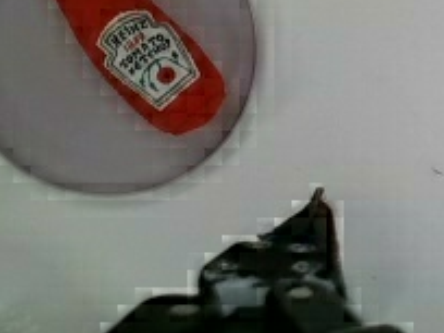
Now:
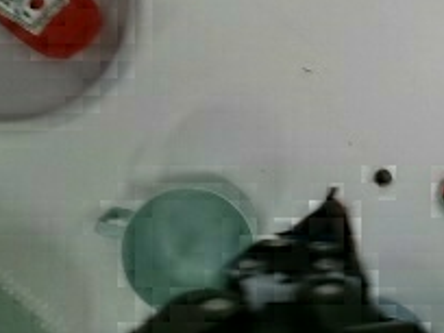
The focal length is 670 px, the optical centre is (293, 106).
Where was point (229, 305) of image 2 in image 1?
on the gripper
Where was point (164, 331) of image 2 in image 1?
on the gripper
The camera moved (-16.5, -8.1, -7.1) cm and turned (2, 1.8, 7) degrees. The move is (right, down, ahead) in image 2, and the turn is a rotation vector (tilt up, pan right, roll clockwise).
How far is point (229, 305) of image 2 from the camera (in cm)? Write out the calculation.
Same point in image 1: it moves with the camera, so can't triangulate
Estimated depth ≈ 10.3 cm
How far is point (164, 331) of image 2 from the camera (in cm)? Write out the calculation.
Same point in image 1: it moves with the camera, so can't triangulate
Estimated depth ≈ 9.4 cm
